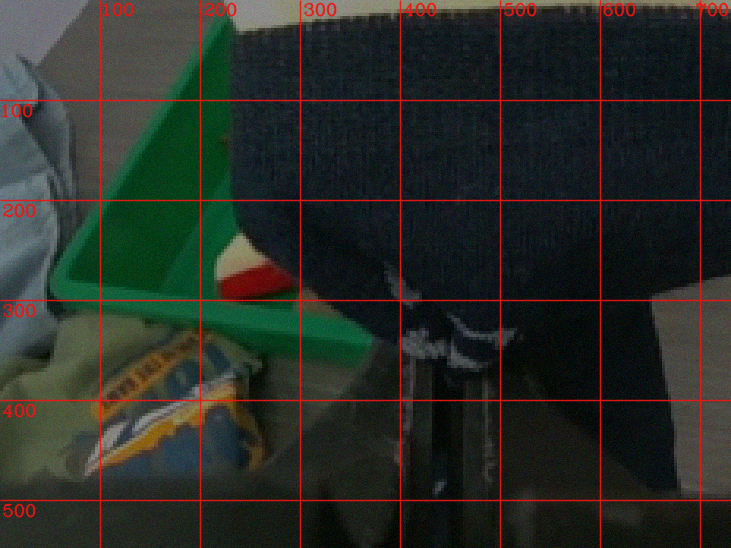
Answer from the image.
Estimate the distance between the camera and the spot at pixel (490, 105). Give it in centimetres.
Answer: 10.0 centimetres, roughly.
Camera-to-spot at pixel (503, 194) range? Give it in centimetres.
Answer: Roughly 10.1 centimetres.
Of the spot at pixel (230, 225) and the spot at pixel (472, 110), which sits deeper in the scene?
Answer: The spot at pixel (230, 225) is the more distant one.
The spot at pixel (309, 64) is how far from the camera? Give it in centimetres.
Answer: Roughly 10.3 centimetres.
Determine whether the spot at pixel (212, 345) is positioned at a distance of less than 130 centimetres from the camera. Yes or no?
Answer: Yes
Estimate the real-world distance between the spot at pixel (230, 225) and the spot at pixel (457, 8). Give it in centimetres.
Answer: Approximately 50.2 centimetres.
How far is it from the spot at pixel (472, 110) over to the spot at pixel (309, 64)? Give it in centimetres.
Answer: Approximately 1.7 centimetres.
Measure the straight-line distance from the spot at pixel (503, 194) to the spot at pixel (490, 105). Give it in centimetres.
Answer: Approximately 0.9 centimetres.
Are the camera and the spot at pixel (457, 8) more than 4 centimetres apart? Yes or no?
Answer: Yes
